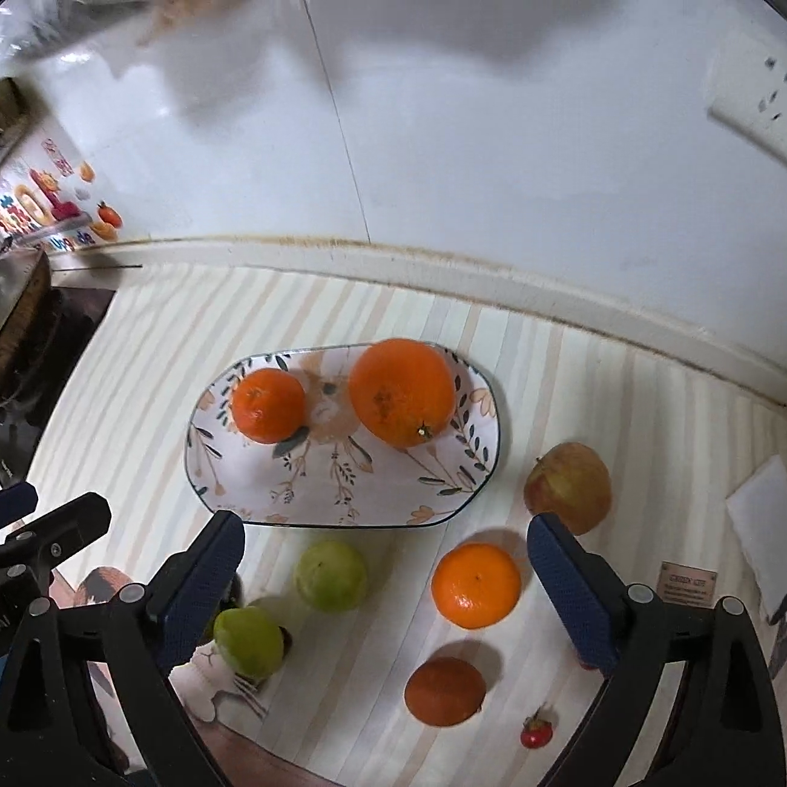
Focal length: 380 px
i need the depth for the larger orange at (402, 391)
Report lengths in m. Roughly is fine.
0.25 m

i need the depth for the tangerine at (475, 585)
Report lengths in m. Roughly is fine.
0.22 m

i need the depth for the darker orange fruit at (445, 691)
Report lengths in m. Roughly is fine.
0.19 m

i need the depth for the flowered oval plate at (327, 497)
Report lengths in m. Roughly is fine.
0.29 m

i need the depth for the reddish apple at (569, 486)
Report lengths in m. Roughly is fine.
0.22 m

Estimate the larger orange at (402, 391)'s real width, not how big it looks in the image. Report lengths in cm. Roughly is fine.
7 cm

